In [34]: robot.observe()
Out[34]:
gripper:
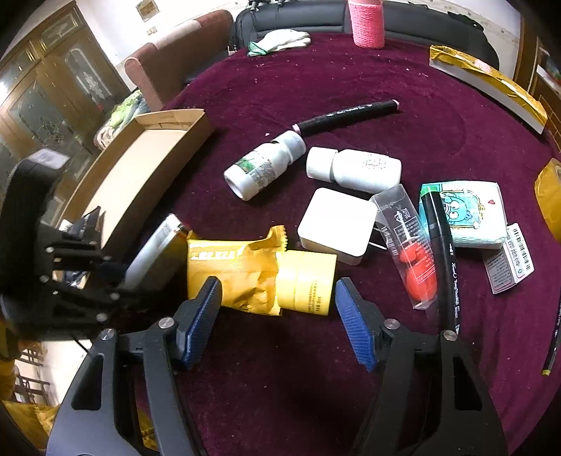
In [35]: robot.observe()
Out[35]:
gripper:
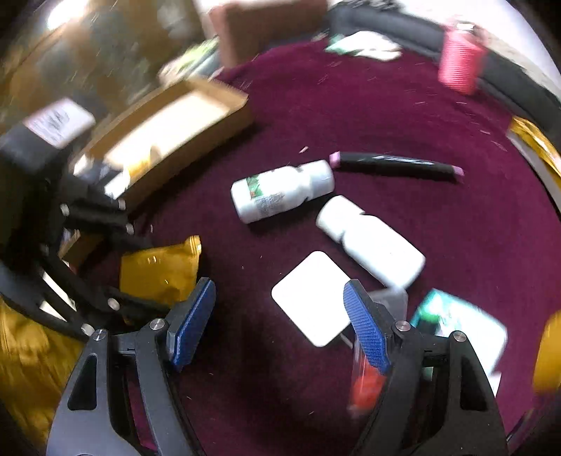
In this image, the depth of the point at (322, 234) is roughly 0.175 m.
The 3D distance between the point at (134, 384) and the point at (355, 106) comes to 0.415 m.
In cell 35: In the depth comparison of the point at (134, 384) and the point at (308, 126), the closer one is the point at (134, 384).
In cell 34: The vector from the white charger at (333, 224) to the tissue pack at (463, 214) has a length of 0.105 m.
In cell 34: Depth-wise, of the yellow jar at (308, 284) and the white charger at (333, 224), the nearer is the yellow jar.
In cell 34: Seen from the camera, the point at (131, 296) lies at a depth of 0.141 m.
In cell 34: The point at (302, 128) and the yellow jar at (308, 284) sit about 0.173 m from each other.
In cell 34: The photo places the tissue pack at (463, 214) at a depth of 0.117 m.
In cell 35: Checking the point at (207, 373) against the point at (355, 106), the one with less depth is the point at (207, 373).
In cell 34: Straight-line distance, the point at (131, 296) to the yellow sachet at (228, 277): 0.088 m.
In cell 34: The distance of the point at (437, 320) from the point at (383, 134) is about 0.197 m.
